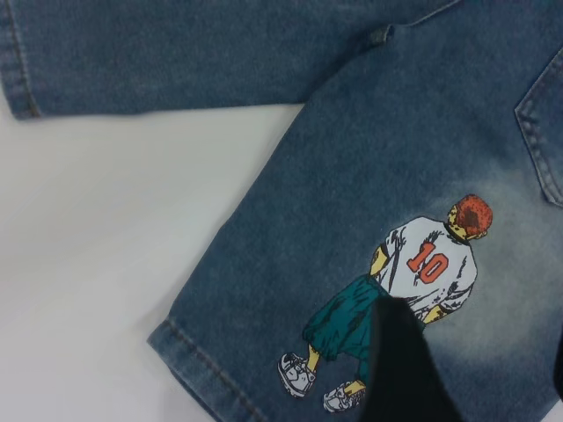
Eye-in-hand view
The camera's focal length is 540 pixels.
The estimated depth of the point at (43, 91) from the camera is 14 inches.
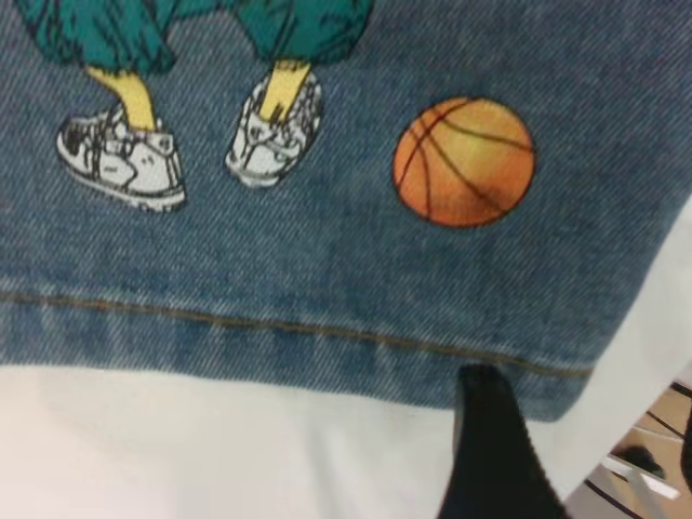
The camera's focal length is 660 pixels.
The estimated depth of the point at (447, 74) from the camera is 5 inches.
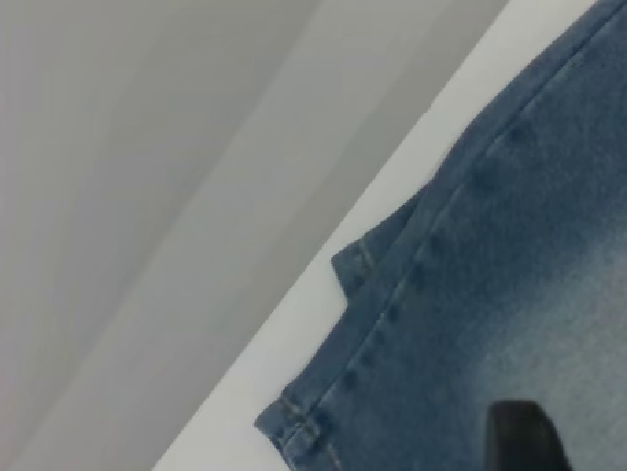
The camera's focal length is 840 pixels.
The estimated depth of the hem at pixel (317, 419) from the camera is 14 inches.
